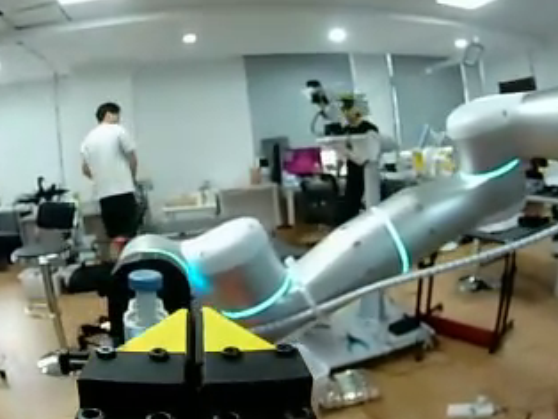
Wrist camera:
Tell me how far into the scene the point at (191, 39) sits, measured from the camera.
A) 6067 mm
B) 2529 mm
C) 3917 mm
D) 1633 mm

C

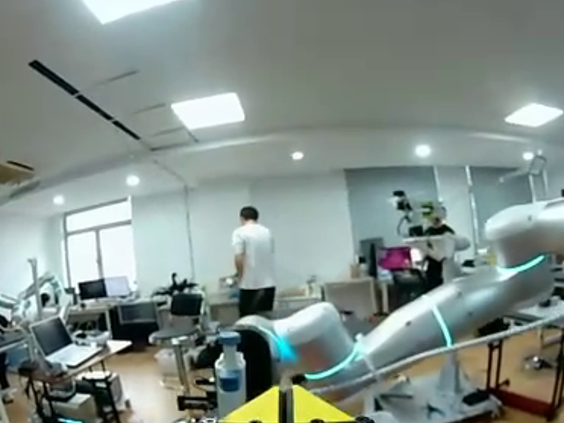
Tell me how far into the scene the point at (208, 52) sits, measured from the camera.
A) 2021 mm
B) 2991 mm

A

